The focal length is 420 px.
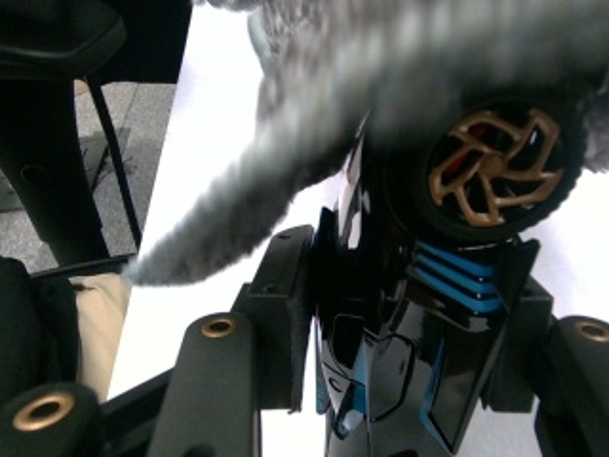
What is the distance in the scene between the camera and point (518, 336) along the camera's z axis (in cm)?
6.8

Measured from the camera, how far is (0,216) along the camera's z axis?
1.232 m

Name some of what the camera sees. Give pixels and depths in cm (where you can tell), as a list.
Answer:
- toy car (412,364): 7.4 cm
- cloth (412,65)

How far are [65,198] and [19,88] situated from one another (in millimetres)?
126

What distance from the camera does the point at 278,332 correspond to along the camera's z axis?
71 millimetres

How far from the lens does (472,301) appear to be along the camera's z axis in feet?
0.219

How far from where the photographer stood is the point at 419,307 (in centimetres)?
7.0

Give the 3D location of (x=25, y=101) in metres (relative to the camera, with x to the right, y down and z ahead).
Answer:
(-0.225, -0.103, 0.353)

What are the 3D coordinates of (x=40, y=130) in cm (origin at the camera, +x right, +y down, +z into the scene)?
(-22.7, -8.5, 37.6)

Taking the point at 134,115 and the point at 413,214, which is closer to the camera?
the point at 413,214

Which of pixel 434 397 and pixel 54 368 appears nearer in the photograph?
pixel 434 397

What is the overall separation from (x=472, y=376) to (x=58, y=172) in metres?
0.441

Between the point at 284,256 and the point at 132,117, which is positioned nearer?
the point at 284,256

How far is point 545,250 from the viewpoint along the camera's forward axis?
0.190 metres

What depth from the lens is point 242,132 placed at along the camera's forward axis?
26.8 centimetres

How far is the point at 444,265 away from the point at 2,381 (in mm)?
249

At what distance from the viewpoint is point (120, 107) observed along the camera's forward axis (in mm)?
1532

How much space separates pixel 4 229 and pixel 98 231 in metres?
0.912
